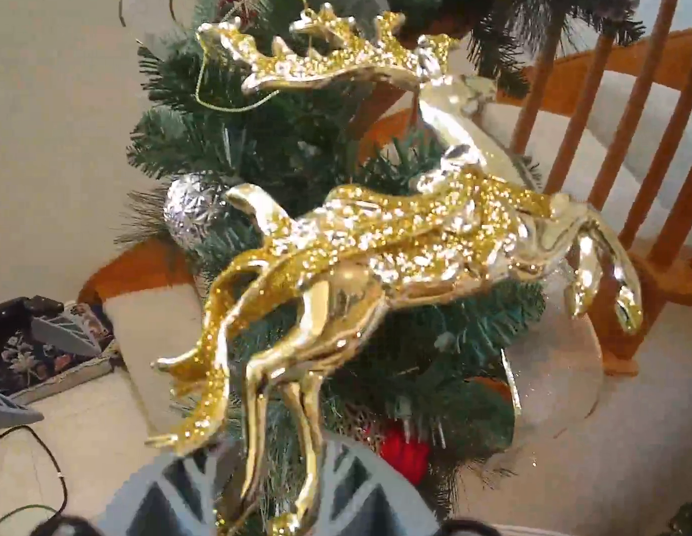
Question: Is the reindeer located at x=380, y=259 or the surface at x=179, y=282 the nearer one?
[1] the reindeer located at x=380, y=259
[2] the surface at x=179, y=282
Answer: [1]

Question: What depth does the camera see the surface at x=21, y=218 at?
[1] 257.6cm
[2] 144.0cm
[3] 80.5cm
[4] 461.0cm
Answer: [2]

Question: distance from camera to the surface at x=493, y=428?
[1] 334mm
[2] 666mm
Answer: [1]

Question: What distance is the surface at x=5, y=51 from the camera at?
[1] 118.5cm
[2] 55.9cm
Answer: [1]

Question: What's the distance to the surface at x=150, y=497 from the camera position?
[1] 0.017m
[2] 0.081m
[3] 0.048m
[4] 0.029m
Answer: [2]

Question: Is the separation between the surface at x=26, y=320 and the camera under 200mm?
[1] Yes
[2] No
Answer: [2]

